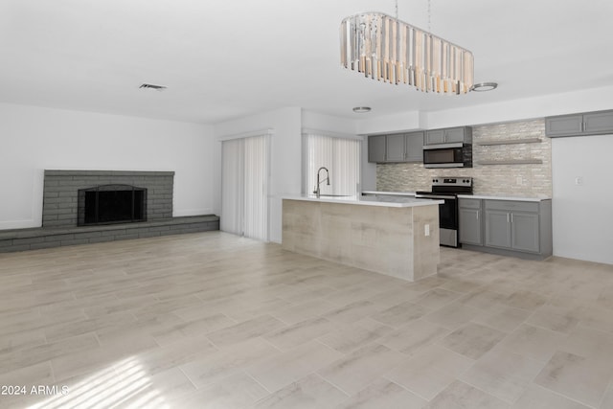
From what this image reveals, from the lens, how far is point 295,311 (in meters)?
3.18

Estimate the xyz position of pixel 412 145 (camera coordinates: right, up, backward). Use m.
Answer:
(2.18, 1.22, -7.21)

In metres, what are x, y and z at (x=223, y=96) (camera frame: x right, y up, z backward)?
(-1.32, 1.73, -5.59)

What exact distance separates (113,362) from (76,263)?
3354 mm

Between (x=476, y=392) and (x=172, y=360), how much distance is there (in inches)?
73.1

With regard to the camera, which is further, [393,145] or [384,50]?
[393,145]

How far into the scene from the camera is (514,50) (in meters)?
3.58

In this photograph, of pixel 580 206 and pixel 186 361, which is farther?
pixel 580 206

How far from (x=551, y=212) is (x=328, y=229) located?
3.59 m

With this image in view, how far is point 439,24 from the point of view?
304 cm

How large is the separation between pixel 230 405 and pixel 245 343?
2.36ft

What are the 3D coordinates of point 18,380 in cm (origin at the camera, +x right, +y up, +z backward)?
(-168, -103, -205)

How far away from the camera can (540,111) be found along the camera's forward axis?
545 cm

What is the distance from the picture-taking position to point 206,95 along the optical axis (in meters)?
5.54

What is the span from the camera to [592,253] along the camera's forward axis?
5.20 m

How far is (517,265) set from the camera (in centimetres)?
497

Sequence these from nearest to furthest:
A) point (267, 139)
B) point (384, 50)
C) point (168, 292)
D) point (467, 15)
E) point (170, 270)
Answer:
point (384, 50) → point (467, 15) → point (168, 292) → point (170, 270) → point (267, 139)

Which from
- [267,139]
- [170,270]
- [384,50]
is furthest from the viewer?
[267,139]

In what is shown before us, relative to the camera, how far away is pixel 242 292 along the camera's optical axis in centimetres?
372

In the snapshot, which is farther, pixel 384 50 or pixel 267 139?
pixel 267 139

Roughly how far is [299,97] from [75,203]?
15.8 feet

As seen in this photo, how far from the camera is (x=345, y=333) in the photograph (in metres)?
2.72

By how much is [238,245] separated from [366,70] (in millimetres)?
4627
